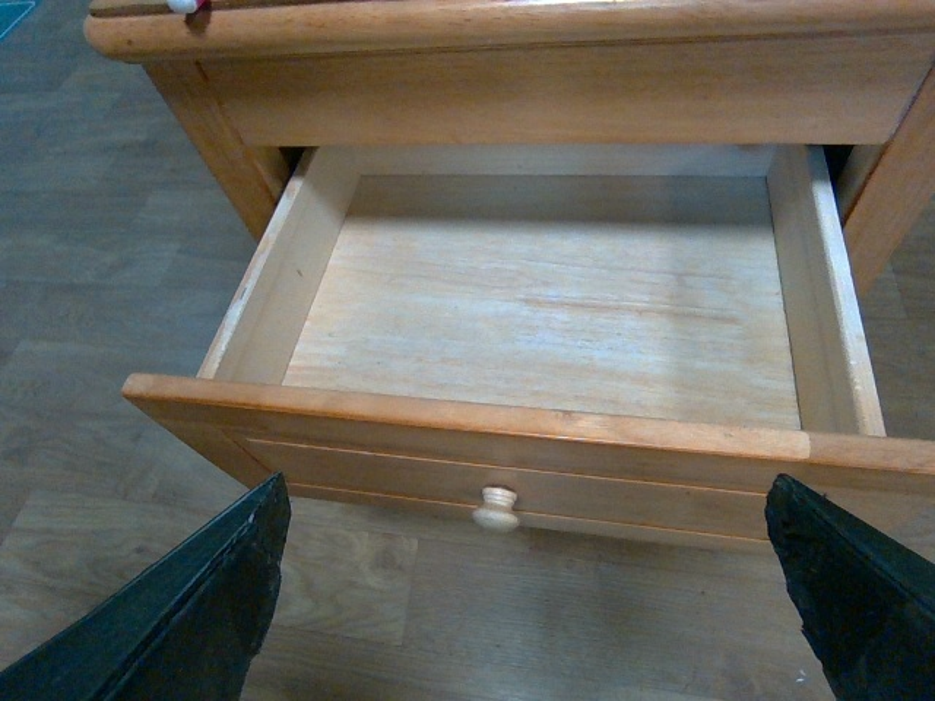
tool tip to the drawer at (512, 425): 136 mm.
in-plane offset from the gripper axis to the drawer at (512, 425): Right: 10 mm / down: 72 mm.
